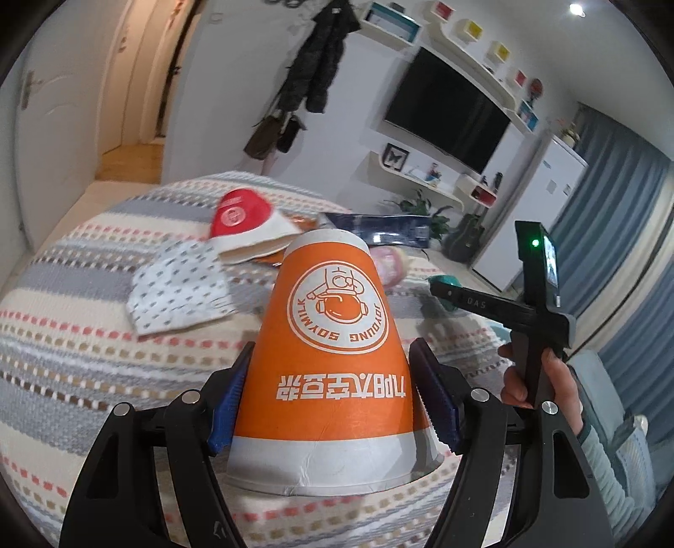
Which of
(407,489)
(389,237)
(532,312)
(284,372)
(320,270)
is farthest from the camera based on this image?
(389,237)

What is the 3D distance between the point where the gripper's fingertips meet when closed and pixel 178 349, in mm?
119

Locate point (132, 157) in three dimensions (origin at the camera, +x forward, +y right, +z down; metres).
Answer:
(1.778, -2.054, -1.223)

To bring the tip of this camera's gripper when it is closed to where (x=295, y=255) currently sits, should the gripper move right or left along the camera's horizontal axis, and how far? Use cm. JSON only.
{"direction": "left", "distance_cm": 2.2}

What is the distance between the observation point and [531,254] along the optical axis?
0.183m

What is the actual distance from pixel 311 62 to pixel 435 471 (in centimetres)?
131.8

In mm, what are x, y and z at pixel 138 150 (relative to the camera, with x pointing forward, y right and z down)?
(1921, -2142, -1387)

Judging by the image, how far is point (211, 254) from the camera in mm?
206

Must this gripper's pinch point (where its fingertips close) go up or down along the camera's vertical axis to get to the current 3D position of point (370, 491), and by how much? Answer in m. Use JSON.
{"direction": "down", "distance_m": 0.027}

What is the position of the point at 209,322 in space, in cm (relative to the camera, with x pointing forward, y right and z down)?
(18.6, -10.1, 3.4)

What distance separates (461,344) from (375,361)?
10.20 inches

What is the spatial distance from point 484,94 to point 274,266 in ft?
7.131

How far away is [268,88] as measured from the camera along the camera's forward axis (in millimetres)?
1212

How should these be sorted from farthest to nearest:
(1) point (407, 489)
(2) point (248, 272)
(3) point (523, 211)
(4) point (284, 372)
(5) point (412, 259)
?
(3) point (523, 211) > (5) point (412, 259) > (2) point (248, 272) > (1) point (407, 489) > (4) point (284, 372)

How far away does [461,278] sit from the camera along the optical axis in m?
2.265

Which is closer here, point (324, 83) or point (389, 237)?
point (389, 237)

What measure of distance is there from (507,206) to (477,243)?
0.537m

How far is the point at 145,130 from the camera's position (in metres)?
2.058

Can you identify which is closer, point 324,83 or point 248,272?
point 248,272

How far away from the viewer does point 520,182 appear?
2.076 m

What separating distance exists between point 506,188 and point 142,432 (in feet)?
9.718

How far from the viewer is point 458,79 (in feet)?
4.221

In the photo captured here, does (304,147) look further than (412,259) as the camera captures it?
Yes

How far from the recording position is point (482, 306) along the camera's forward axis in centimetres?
20.9

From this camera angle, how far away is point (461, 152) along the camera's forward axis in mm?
1738

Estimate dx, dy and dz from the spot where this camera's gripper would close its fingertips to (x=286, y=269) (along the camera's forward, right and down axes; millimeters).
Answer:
(2, -26, -40)

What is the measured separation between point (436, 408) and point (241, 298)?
184 millimetres
